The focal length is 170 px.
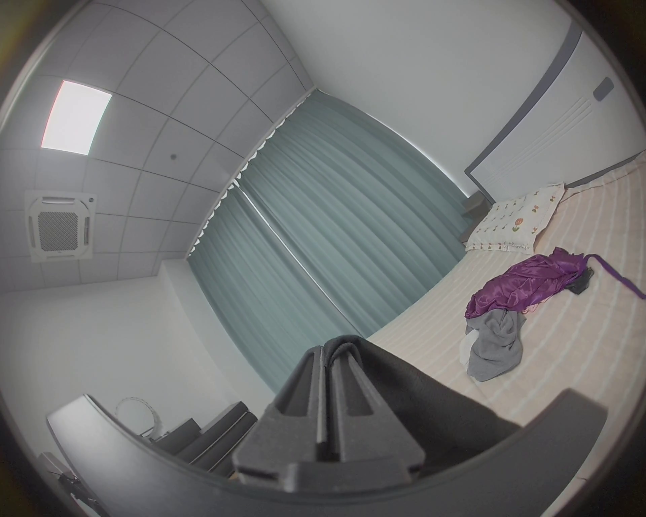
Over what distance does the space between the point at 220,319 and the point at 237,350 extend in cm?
53.3

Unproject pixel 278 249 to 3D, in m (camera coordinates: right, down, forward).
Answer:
(-0.504, -0.107, 1.953)

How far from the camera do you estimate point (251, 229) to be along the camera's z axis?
81.50 inches

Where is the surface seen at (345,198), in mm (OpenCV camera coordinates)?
(225, -604, 1694)

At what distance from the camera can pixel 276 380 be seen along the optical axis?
2066 millimetres

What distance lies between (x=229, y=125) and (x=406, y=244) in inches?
89.48

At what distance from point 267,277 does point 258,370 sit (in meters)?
1.398

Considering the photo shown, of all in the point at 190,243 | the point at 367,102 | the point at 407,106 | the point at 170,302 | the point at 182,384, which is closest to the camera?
the point at 407,106

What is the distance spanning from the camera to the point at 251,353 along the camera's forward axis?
2171 millimetres

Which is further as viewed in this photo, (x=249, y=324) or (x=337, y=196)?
(x=249, y=324)

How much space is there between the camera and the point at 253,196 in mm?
2055

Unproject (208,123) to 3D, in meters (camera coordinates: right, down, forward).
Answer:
(-1.184, -1.411, 1.316)

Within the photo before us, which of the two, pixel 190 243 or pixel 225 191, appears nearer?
pixel 225 191

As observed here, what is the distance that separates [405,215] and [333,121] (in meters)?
1.352

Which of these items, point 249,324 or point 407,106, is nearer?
point 407,106

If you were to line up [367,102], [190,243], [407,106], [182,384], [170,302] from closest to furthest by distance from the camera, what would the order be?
[407,106] < [367,102] < [182,384] < [170,302] < [190,243]

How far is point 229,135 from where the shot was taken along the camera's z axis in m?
1.619

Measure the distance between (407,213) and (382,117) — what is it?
102.5 cm

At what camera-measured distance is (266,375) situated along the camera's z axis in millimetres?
2114

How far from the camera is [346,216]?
5.573 ft

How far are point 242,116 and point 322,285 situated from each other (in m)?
2.109

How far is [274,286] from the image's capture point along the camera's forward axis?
6.528ft

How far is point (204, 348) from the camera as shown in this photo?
1.879 meters
